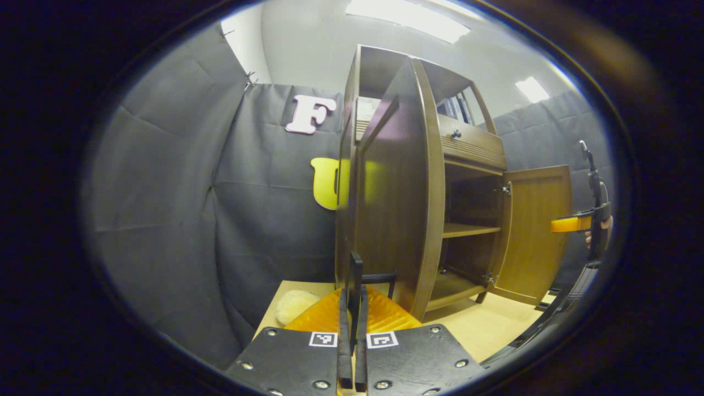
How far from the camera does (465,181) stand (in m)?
0.73

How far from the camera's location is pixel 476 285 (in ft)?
1.65

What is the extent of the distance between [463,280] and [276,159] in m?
1.17

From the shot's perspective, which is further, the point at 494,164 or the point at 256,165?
the point at 256,165

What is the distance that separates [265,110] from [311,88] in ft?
1.32

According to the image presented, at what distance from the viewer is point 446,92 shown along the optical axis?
69.7cm

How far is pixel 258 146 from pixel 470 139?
1.01m

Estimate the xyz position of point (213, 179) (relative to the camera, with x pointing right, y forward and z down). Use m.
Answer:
(-0.706, 0.682, -0.114)

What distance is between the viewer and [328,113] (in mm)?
1048

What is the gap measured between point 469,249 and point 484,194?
0.29 meters

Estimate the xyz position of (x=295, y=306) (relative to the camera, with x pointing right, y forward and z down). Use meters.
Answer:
(-0.178, 0.431, 0.379)

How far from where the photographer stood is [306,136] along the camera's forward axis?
98.0 cm

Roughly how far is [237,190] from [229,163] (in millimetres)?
175

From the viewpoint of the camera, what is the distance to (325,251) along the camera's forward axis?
93.5 cm

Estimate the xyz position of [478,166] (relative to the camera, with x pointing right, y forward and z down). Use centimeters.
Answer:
(42.0, 46.4, -12.2)

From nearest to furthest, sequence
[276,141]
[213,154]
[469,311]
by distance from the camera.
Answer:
[469,311] < [213,154] < [276,141]

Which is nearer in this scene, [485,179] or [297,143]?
[485,179]

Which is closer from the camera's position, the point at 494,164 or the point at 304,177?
the point at 494,164

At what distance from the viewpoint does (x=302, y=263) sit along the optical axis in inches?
34.55

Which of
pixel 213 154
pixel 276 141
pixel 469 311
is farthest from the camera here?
pixel 276 141

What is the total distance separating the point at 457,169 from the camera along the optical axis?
51.9 centimetres

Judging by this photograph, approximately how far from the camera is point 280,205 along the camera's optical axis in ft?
2.86

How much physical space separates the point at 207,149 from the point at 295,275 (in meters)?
0.89
